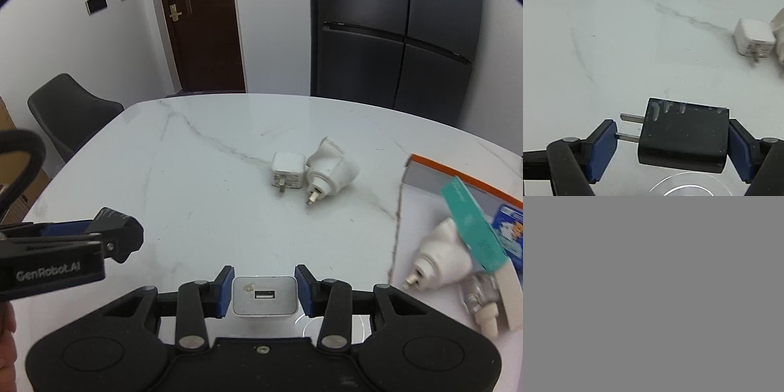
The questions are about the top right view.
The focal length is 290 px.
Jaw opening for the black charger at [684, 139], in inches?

Approximately 1.6 inches.

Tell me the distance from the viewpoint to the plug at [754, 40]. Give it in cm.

Approximately 31.0 centimeters.

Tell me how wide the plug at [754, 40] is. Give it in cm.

Approximately 5.0 centimeters.

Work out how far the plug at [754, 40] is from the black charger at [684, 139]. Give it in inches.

Approximately 8.1 inches.

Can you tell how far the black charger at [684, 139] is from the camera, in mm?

Approximately 132 millimeters.

